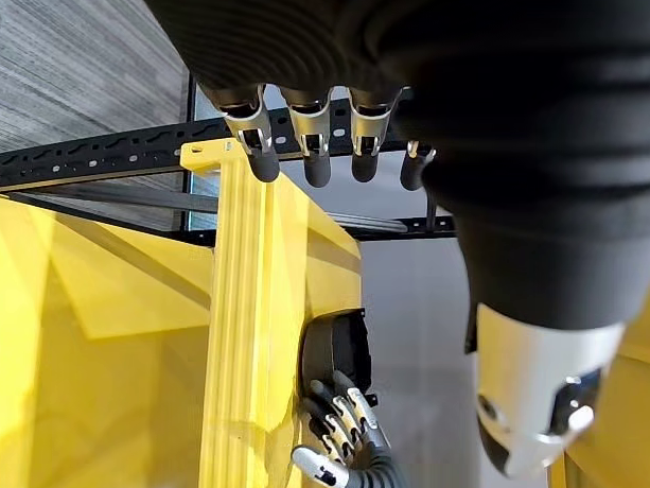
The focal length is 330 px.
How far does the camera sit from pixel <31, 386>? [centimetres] Maybe 42.0 centimetres.
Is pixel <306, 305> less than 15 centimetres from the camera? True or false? False
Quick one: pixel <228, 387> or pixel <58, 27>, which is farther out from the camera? It would be pixel <58, 27>.
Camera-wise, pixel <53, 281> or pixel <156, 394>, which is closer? Pixel <53, 281>, by the look of it.
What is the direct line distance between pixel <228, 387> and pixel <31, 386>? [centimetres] I'd say 33.7 centimetres.
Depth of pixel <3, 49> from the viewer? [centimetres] Approximately 58.9 centimetres.
